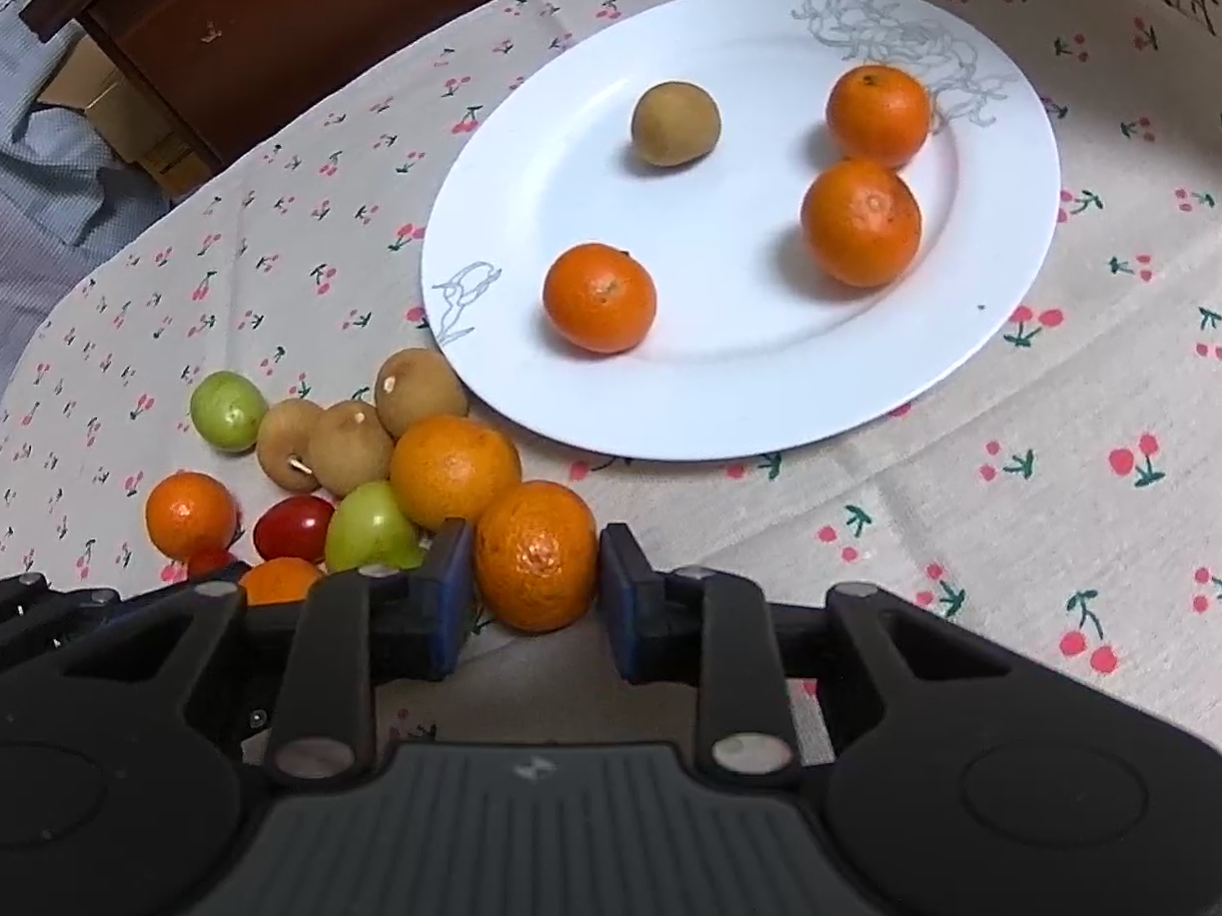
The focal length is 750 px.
Q1. What camera-frame translation would place the grey line drawing located at (478, 276) exactly where the plate located at (760, 357) is (left/right, up/down, forward/back)? (Unit: millimetres) Count left and up and forward as positive.
A1. -74, -26, -59

Q2. Is the small orange located at (600, 299) under 10 mm wide?
A2. No.

